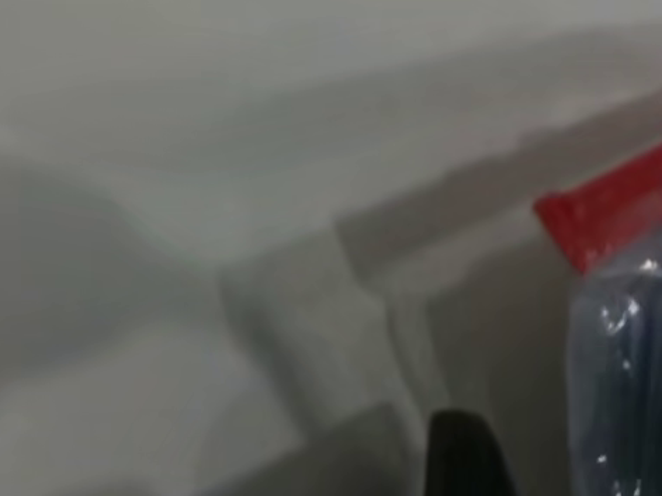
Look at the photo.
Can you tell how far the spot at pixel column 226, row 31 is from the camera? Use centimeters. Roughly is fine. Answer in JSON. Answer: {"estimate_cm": 14}
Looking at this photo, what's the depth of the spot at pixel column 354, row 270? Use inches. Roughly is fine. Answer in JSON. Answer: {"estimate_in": 6}
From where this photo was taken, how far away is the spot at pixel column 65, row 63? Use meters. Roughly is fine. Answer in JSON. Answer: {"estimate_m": 0.12}
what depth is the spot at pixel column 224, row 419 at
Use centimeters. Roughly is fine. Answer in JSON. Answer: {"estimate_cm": 13}
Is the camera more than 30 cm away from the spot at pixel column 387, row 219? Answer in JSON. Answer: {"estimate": false}
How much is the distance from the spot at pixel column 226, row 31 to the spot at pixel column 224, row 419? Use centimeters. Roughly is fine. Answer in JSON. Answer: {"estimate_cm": 6}
